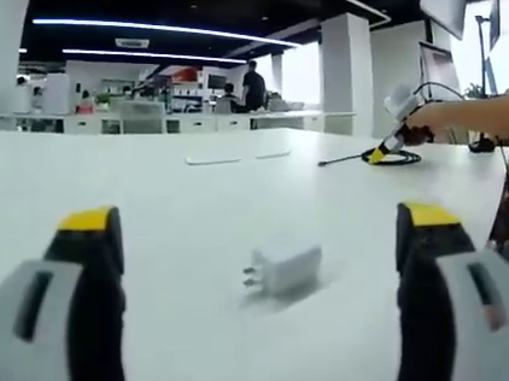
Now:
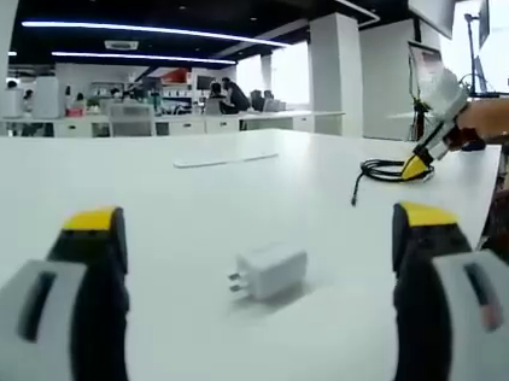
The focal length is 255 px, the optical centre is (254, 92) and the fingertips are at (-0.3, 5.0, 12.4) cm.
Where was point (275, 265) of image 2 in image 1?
[290, 259]
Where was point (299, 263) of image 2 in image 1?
[314, 257]
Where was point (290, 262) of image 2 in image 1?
[304, 256]
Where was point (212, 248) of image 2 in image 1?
[223, 244]
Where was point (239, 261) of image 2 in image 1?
[254, 255]
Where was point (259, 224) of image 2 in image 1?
[272, 220]
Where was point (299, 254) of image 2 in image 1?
[313, 249]
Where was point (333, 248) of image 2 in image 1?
[344, 245]
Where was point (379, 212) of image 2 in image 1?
[387, 210]
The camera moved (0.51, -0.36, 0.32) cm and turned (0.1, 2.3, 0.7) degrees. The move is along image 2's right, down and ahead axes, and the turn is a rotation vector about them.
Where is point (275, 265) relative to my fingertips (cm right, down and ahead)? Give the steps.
In image 1: (290, 259)
Lens distortion: too large to triangulate
Estimated depth ≈ 15.2 cm
Right of the camera ≈ 1.5 cm
Down from the camera ≈ 12.5 cm
From the fingertips = (right, down, depth) − fingertips = (1.5, 12.5, 15.2) − (-0.3, 5.0, 12.4) = (1.8, 7.5, 2.8) cm
Would the fingertips close on that exact spot? no
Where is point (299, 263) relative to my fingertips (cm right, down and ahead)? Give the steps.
In image 1: (314, 257)
Lens distortion: too large to triangulate
Estimated depth ≈ 16.3 cm
Right of the camera ≈ 3.5 cm
Down from the camera ≈ 13.3 cm
From the fingertips = (right, down, depth) − fingertips = (3.5, 13.3, 16.3) − (-0.3, 5.0, 12.4) = (3.8, 8.3, 3.9) cm
Would the fingertips close on that exact spot? no
